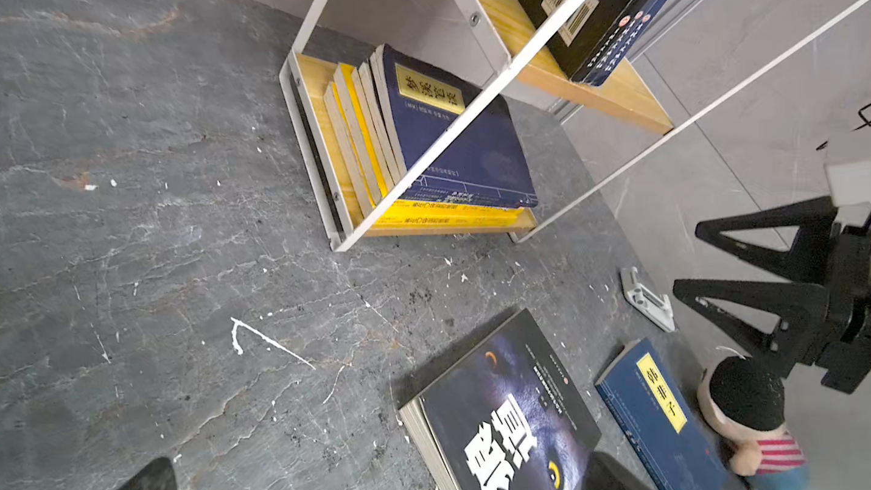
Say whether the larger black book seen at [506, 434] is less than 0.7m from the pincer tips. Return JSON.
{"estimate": true}

